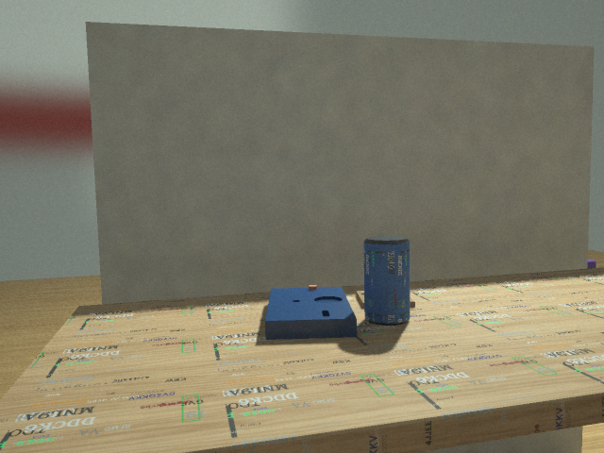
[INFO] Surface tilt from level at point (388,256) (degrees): 90
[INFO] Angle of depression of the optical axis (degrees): 5
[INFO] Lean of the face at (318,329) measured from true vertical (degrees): 0
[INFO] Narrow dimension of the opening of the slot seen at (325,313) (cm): 1
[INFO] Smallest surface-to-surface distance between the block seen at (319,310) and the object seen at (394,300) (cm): 2
